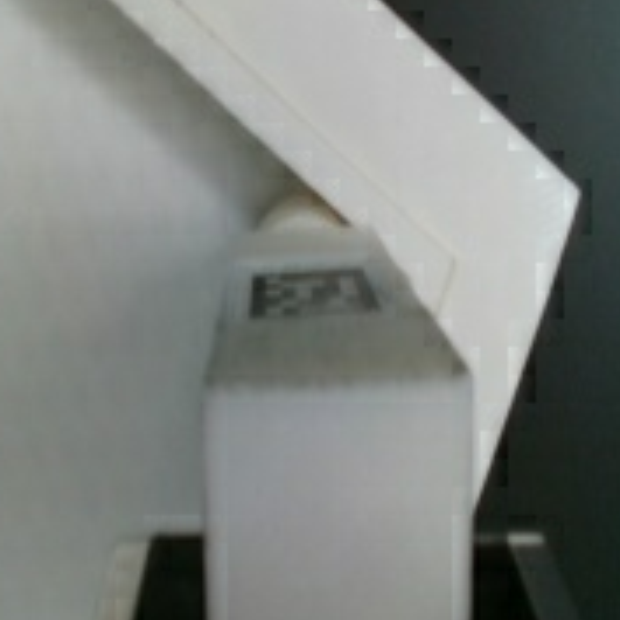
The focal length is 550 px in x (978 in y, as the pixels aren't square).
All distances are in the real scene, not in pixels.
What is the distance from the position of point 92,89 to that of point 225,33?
1.83 inches

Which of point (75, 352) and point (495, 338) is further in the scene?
point (75, 352)

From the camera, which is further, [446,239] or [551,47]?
[551,47]

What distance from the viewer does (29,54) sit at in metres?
0.144

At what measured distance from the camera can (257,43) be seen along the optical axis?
0.395 feet

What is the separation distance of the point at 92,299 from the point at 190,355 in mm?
28

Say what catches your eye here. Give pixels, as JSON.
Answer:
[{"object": "leg", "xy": [331, 425]}]

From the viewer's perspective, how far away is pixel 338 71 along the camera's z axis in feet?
0.399

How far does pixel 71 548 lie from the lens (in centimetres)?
16.1

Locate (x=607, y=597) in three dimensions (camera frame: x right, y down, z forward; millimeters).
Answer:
(87, 47, 167)

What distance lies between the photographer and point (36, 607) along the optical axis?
163 mm

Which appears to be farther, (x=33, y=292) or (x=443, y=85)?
(x=33, y=292)

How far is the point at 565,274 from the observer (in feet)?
0.512

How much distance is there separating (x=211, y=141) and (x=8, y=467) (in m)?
0.080

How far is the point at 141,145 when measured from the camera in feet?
0.480

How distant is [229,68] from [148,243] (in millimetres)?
44

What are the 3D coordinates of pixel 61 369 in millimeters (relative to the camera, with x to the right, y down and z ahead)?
(-70, 9, 154)

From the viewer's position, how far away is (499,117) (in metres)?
0.125
